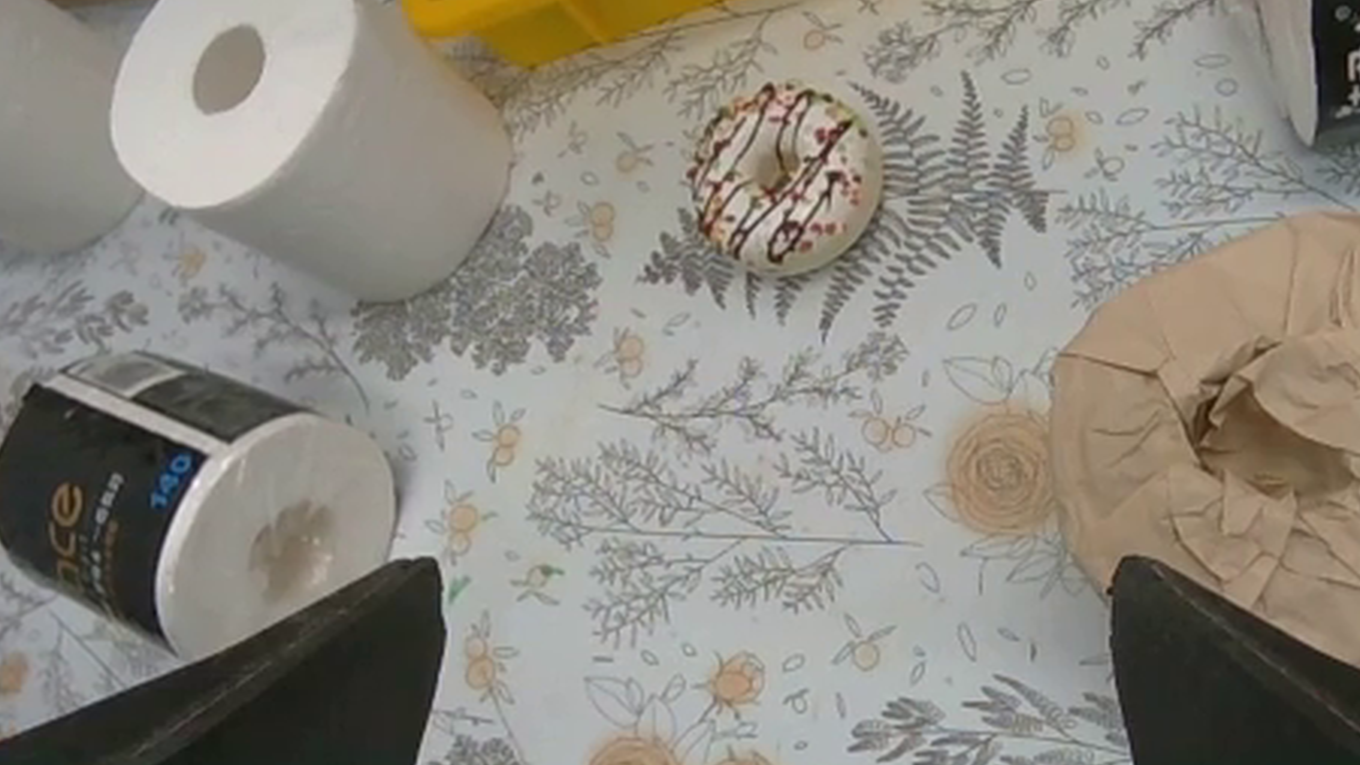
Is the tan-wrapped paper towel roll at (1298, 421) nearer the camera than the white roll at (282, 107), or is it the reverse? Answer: The tan-wrapped paper towel roll.
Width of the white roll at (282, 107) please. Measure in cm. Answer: 9.8 cm.
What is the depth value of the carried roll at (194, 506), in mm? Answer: 387 mm.
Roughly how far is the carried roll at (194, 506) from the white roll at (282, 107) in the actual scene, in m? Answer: 0.140 m.
